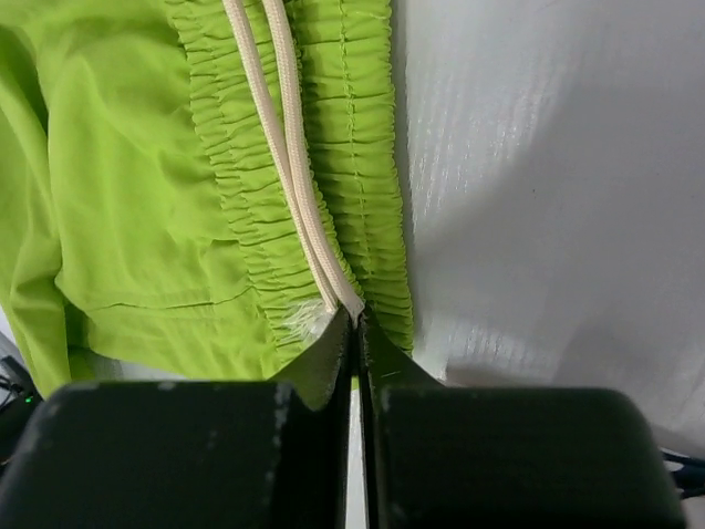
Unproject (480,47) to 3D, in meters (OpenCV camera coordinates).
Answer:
(0.034, -0.058, 0.114)

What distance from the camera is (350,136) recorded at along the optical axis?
13.2 centimetres

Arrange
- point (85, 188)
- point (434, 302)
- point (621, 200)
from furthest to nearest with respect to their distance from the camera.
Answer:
point (85, 188), point (434, 302), point (621, 200)

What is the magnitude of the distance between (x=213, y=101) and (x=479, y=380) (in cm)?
13.9

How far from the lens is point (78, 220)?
217mm

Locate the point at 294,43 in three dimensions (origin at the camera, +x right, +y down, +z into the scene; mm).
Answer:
(-17, -66, 128)

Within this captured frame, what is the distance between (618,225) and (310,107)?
95 millimetres

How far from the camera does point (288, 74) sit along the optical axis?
5.10 inches

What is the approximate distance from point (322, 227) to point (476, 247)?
0.163 ft

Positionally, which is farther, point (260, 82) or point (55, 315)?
point (55, 315)

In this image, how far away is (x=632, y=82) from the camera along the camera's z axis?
0.328 ft

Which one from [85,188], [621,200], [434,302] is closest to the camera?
[621,200]

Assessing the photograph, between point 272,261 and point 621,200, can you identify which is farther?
point 272,261

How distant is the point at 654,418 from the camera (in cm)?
11.9

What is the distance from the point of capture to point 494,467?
0.100 feet

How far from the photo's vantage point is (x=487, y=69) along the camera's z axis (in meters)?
0.116

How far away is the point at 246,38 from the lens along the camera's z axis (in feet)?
0.451

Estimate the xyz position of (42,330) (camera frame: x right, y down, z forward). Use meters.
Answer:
(-0.186, 0.040, 0.257)

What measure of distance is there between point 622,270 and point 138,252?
202 millimetres

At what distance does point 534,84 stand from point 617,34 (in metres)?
0.020

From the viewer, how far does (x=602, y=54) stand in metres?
0.101

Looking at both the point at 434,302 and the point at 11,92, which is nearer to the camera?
the point at 434,302
